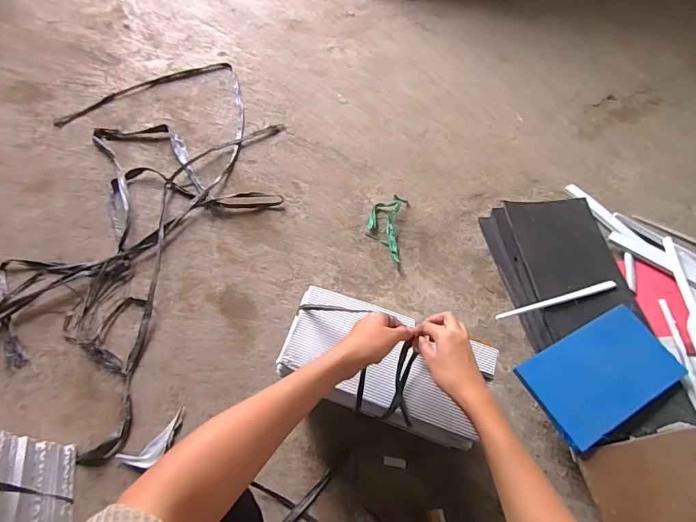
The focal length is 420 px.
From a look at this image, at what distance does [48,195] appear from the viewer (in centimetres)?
90.7

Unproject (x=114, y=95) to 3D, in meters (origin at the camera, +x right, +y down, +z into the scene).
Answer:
(-0.634, -0.447, 1.114)

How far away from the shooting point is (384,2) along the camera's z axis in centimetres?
149.9

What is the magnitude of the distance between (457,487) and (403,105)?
95.6cm

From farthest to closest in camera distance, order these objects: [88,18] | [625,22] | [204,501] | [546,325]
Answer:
[625,22] > [88,18] > [546,325] > [204,501]

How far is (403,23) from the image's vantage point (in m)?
1.419

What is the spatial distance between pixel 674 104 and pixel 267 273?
1342mm

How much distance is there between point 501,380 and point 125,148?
99.1cm

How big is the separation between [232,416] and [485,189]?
87.0cm

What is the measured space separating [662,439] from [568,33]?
1.297 metres

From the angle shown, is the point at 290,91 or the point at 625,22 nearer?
the point at 290,91

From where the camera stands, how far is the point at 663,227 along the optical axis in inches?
39.51

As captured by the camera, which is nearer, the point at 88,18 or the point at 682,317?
the point at 682,317

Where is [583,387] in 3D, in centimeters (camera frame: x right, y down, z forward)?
(39.2, 21.0, 70.3)

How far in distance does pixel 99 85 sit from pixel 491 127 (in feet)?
3.574

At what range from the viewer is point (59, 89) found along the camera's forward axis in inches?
44.02

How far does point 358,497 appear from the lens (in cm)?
65.0

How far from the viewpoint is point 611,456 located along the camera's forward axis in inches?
25.63

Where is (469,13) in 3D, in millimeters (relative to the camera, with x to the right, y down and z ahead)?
(425, -869, 1476)

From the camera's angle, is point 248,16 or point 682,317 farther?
point 248,16

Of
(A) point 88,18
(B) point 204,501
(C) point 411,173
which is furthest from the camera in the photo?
(A) point 88,18

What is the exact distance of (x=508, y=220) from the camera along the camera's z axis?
89.4cm

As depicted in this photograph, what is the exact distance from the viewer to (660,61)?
4.639 feet
